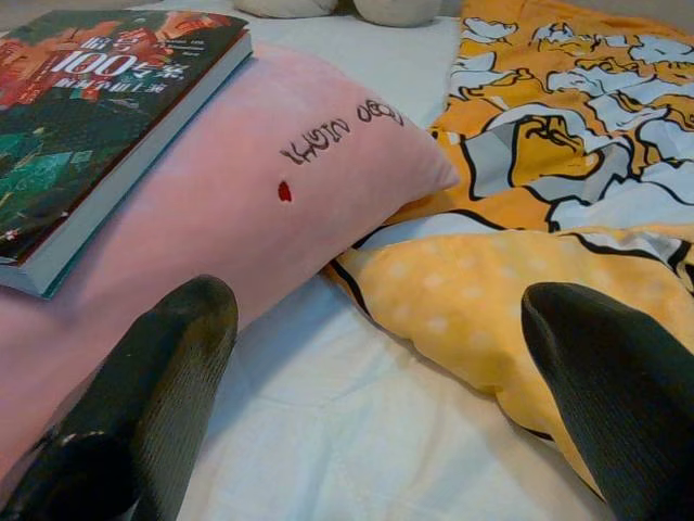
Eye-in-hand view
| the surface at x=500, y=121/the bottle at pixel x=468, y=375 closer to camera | not visible |
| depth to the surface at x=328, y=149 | 0.249 m |
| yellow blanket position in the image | x=510, y=293 |
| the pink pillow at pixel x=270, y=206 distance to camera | 0.219 m |
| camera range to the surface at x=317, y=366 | 0.254 m |
